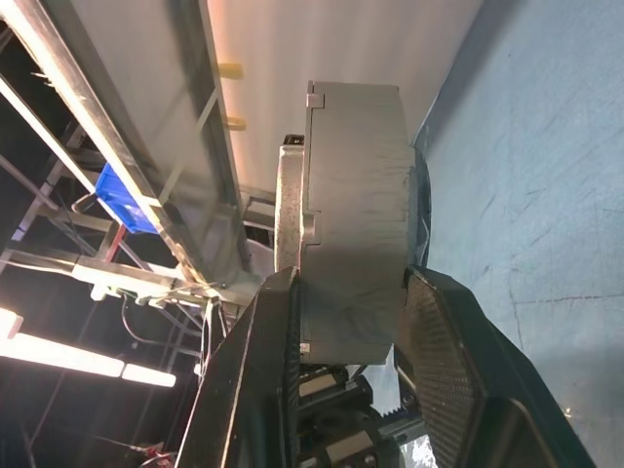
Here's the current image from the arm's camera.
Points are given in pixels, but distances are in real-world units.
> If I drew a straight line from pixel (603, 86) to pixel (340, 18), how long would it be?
45.1 centimetres
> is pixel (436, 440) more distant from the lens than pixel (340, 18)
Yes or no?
No
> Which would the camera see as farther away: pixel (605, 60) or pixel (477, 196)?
Pixel (477, 196)
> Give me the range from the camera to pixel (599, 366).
18.5 centimetres
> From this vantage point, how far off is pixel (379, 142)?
10.0 centimetres
